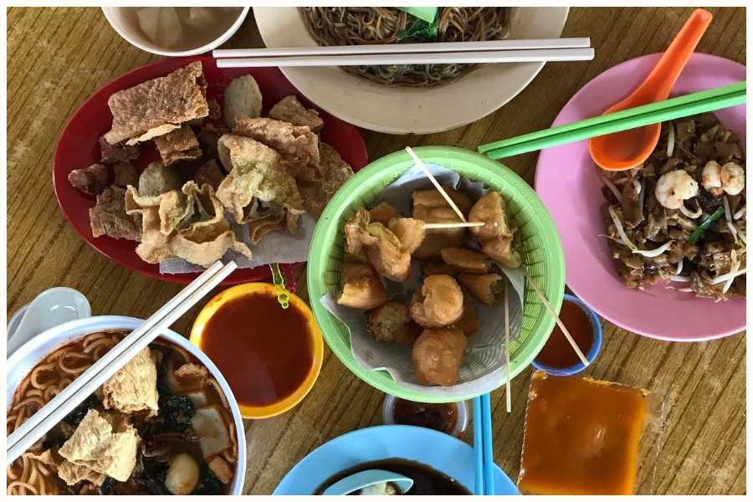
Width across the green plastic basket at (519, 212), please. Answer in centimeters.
16.4cm
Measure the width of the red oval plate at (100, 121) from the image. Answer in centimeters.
17.9cm wide.
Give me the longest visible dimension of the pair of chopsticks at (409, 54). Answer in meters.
I'd put the pair of chopsticks at (409, 54) at 0.268m.
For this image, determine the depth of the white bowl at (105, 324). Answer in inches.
About 18.3in from the camera.
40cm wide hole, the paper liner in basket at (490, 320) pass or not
yep
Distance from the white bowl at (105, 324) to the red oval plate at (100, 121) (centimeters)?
My estimate is 15.7cm.
